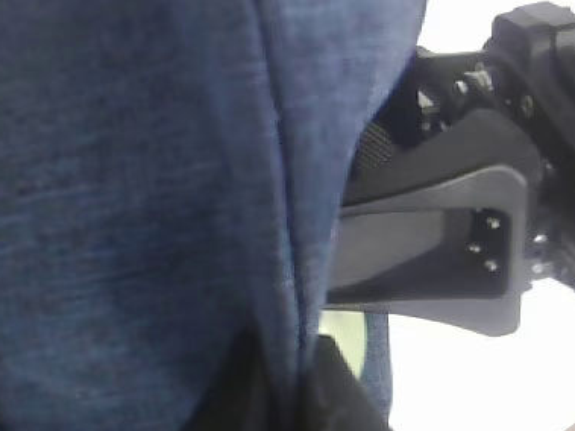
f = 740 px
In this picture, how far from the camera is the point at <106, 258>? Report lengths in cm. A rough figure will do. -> 11
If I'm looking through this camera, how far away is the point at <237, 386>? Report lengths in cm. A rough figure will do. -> 10
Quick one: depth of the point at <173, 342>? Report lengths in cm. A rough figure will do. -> 12
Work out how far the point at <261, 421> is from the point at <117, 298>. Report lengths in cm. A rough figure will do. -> 4
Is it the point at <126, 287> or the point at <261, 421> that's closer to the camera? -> point at <261, 421>
